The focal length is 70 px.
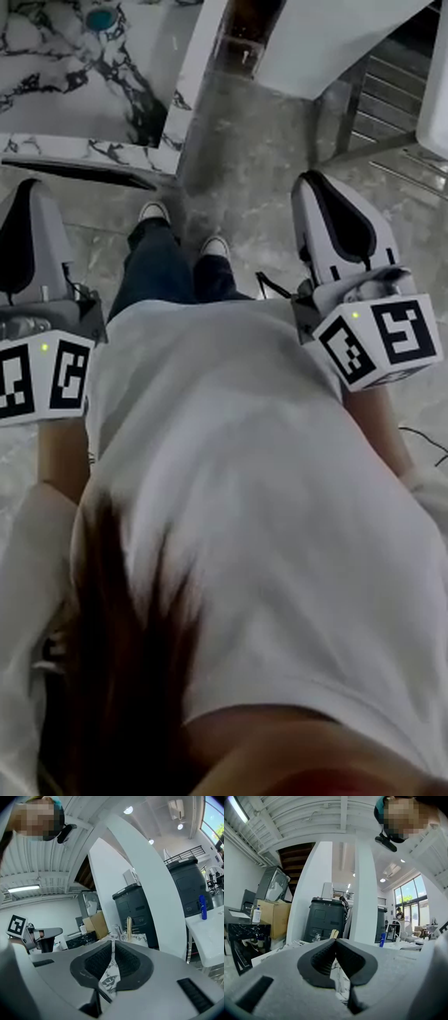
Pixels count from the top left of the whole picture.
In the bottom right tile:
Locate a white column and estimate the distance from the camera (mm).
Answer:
(365, 897), 617 mm

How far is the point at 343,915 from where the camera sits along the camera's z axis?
0.98 metres

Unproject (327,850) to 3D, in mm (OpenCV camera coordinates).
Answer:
(-278, -1909, 1755)

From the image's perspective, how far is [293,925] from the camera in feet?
2.65

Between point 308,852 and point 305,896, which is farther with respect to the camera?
point 308,852

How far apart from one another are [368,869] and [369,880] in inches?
6.16

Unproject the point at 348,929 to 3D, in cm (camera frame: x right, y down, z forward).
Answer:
(22.1, 39.9, 117.3)

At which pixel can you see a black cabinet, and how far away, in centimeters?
[326, 919], 89.9 centimeters

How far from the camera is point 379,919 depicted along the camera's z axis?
916 millimetres

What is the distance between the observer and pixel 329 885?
211.8cm

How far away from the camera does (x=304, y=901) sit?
103.7cm

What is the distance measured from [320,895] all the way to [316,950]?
1.99m

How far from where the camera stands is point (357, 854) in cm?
79.7

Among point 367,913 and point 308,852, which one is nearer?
point 367,913

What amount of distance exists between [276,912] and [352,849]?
5.72 meters

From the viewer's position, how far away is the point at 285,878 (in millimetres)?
1378

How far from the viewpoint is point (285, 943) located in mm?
1003

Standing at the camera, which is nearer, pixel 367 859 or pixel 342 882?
pixel 367 859

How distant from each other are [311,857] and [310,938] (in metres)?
1.38
